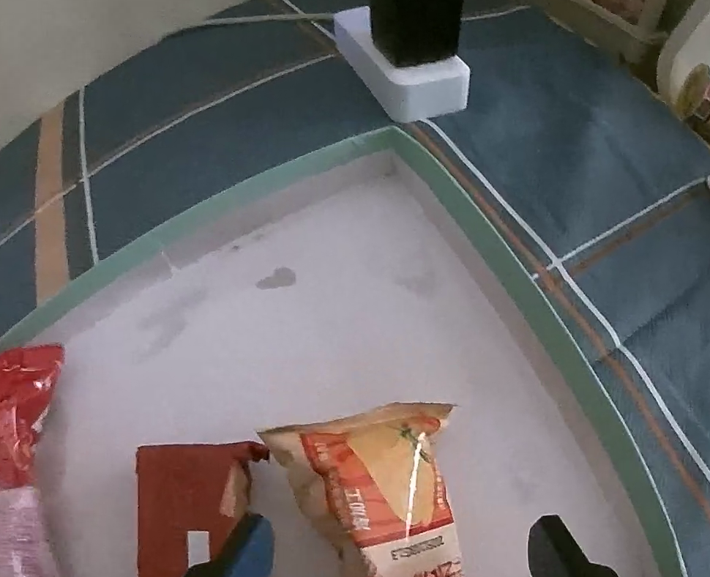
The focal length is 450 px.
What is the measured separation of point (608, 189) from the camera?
21.8cm

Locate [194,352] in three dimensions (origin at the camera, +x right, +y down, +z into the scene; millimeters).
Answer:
(-71, 26, 190)

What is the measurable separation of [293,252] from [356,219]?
3.3 centimetres

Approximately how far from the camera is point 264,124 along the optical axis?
265mm

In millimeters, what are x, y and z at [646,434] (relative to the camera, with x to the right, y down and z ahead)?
(122, 55, 152)

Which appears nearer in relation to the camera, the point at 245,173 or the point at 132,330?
the point at 132,330

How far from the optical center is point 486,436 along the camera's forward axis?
0.523 feet

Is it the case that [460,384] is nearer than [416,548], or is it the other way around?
[416,548]

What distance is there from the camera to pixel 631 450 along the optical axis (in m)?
0.124

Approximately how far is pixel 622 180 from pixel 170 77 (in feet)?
1.082

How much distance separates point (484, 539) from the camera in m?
0.140

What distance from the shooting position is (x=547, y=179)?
0.729 ft

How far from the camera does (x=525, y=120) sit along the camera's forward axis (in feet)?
0.812

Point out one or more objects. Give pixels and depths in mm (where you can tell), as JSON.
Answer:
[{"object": "pink snack packet", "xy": [4, 543]}, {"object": "orange snack bag", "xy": [396, 551], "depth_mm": 105}, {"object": "dark red box", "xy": [184, 507], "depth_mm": 132}, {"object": "black adapter", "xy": [414, 37], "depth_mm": 219}]

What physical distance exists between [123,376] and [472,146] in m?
0.212

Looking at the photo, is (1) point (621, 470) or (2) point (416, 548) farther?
(1) point (621, 470)

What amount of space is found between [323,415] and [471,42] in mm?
289

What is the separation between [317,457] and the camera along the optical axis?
4.79 inches
